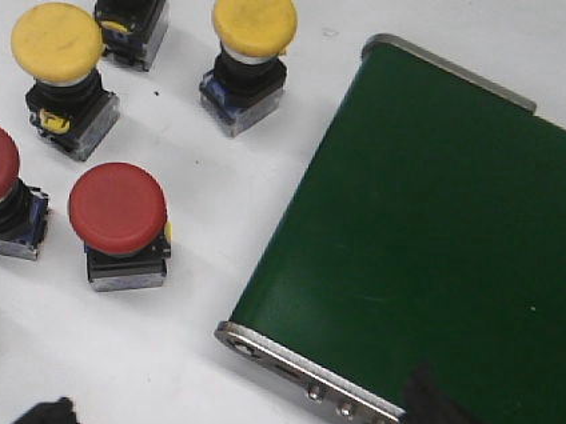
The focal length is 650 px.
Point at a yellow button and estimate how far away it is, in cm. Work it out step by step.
Pixel: (56, 39)
Edges: (11, 43), (102, 43)
Apparent span = 102 - 11 = 91 px
Physical span ≈ 3.8 cm
Distance from the camera = focal length · physical span / apparent span = 650 · 3.8 / 91 = 27.1 cm
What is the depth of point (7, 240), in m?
0.303
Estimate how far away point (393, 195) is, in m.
0.281
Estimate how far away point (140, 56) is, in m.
0.349
